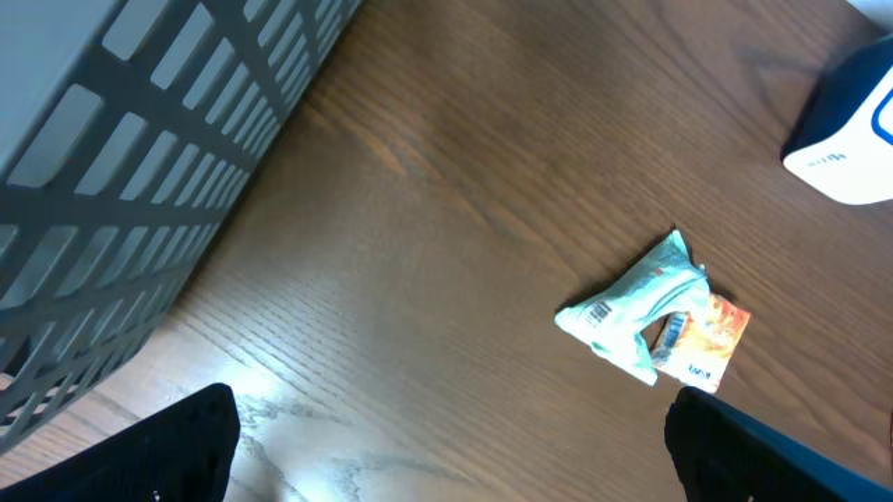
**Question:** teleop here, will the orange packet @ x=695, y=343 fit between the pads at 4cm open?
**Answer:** no

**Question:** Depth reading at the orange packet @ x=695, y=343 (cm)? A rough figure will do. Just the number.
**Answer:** 36

